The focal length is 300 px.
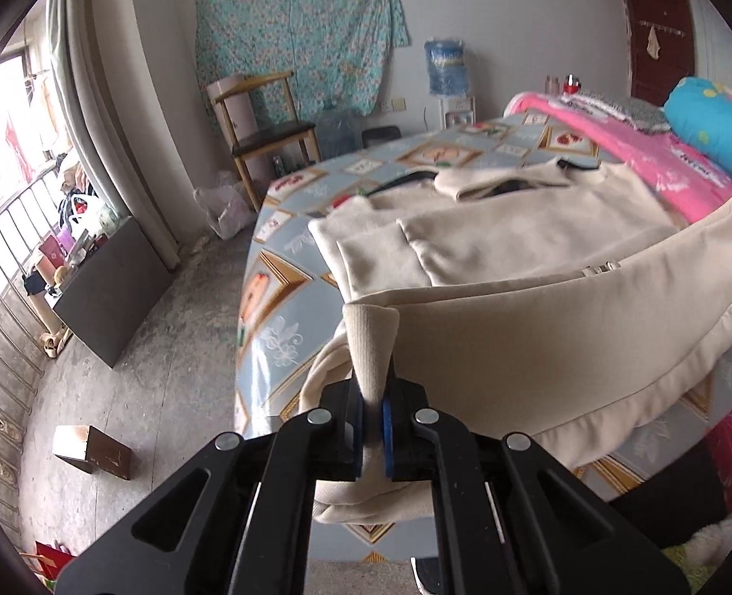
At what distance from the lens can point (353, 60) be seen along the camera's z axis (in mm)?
1419

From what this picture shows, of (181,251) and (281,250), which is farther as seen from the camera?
(181,251)

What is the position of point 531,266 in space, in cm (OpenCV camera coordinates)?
(15.6, -2.8, 24.6)

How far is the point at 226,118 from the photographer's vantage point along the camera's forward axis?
1.206m

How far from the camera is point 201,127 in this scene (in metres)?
1.338

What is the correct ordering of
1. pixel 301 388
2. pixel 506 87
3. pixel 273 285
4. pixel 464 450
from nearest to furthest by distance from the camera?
pixel 464 450, pixel 301 388, pixel 273 285, pixel 506 87

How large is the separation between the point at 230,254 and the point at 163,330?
481 mm

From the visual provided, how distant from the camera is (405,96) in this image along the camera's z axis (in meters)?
1.642

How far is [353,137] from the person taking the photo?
5.371 feet

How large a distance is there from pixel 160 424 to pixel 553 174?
1.179 meters

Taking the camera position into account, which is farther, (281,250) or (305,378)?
(281,250)

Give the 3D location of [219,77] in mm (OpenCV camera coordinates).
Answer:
(-952, -1389, 1320)

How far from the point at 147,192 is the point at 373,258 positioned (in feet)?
5.304

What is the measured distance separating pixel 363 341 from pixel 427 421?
38mm

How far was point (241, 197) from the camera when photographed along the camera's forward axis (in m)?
1.366

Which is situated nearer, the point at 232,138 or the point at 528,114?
the point at 528,114

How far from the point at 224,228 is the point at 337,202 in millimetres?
1150

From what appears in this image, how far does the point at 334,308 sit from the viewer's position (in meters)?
0.274

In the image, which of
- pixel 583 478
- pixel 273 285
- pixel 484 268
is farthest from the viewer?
pixel 273 285

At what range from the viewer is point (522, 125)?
550 millimetres

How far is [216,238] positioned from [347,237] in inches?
54.25

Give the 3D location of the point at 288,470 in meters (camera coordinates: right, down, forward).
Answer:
(-0.018, 0.041, 0.059)

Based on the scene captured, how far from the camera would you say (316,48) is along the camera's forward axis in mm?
1320
